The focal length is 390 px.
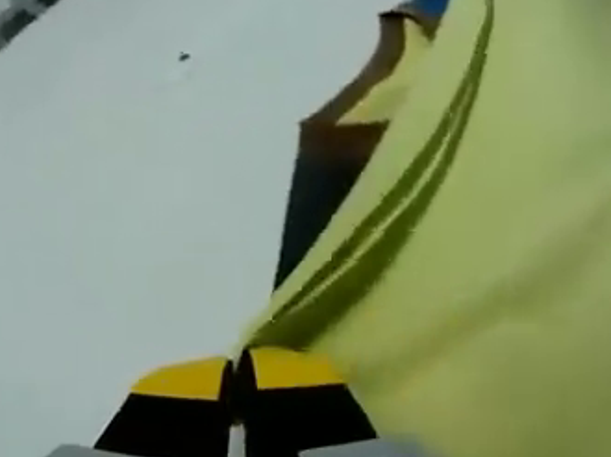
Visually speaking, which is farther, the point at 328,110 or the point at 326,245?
the point at 328,110

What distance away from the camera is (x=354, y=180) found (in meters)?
0.18

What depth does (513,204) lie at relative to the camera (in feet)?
0.48

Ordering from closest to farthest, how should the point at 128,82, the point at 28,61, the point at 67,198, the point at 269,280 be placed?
1. the point at 269,280
2. the point at 67,198
3. the point at 128,82
4. the point at 28,61

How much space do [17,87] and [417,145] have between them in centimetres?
48.3

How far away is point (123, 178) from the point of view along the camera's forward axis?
0.732 feet

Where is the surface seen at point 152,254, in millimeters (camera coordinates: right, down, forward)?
(-75, 14, 186)

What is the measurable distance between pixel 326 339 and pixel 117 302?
0.11m

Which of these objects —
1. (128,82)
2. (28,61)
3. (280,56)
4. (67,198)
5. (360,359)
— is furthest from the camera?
(28,61)

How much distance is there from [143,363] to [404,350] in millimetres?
107

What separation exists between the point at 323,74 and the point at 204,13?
182 millimetres

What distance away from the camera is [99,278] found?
0.604 feet

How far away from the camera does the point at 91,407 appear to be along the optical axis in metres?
0.14

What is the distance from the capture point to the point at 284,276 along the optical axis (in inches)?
6.36

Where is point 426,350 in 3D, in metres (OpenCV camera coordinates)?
(0.041, 0.040, 0.121)

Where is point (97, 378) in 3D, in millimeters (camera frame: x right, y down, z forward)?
(-90, 73, 153)

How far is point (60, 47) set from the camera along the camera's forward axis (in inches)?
16.19

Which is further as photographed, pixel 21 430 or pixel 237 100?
pixel 237 100

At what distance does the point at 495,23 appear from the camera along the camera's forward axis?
213 millimetres

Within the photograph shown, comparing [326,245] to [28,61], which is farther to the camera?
[28,61]

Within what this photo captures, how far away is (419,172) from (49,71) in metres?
0.44

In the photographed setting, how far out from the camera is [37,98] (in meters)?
0.34
